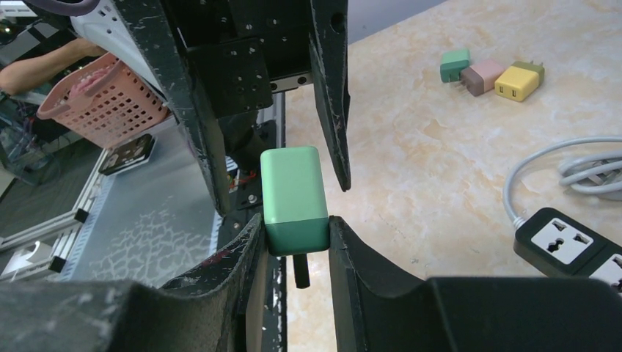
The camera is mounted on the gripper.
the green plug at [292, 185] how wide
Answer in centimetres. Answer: about 2.5 centimetres
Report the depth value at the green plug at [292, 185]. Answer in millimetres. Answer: about 132 millimetres
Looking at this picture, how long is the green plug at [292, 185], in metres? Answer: about 0.045 metres
